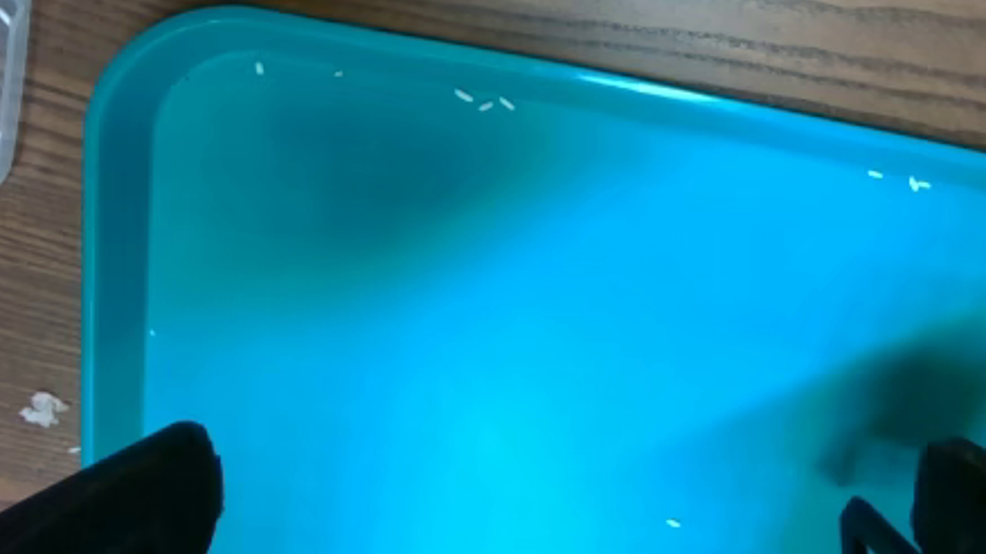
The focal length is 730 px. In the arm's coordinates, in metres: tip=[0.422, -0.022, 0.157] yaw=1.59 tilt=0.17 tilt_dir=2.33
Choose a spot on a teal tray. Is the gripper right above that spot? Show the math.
Teal tray: pixel (554, 327)
Where the gripper would land: (508, 144)
Error right in the picture: about 0.016 m
Error up in the picture: about -0.070 m
Picture right, in the arm's axes = (cos(yaw), sin(yaw)) = (cos(1.59), sin(1.59)) = (-0.019, 1.000)
Picture up, in the arm's axes = (-sin(yaw), cos(yaw)) = (-1.000, -0.019)
Move = error right * picture right + error up * picture up = 0.016 * (-0.019, 1.000) + (-0.070) * (-1.000, -0.019) = (0.070, 0.017) m
Goal = tip + move = (0.422, -0.022) + (0.070, 0.017) = (0.492, -0.005) m
Length of the move = sqrt(0.070^2 + 0.017^2) = 0.072 m
Lined up (within 0.02 m)? 0.072 >= 0.02, so no
